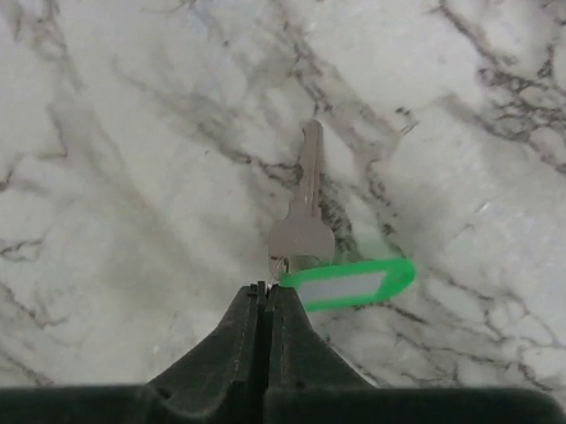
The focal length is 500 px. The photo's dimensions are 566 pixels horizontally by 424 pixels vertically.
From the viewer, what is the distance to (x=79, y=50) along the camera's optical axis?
0.564 feet

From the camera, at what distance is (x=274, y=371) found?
3.27 inches

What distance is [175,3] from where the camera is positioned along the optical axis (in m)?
0.17

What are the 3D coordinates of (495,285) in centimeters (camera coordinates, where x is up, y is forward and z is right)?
(-2.5, 16.9, 7.3)

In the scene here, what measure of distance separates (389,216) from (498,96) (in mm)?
51

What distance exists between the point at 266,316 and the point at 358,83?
0.09 m

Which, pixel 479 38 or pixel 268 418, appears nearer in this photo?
pixel 268 418

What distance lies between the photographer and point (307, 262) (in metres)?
0.17

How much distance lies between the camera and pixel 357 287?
0.16 m

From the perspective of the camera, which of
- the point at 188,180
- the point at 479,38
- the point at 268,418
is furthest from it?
the point at 188,180

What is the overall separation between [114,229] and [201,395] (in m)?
0.12

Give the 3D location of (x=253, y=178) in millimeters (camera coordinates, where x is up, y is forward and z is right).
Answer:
(11, 173, -10)

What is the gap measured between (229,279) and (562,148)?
12.0cm

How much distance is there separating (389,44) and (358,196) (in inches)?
1.94

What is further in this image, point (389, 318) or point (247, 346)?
point (389, 318)

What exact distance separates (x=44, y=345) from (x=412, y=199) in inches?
6.02

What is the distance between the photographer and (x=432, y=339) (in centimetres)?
17.6

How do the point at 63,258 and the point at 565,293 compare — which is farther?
the point at 63,258

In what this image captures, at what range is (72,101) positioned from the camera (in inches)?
6.93

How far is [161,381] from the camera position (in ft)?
0.26

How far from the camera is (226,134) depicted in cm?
17.1

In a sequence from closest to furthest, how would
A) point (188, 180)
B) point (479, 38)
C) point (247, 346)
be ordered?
point (247, 346) → point (479, 38) → point (188, 180)

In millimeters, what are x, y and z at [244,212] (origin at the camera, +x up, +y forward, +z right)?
(0, 176, -13)
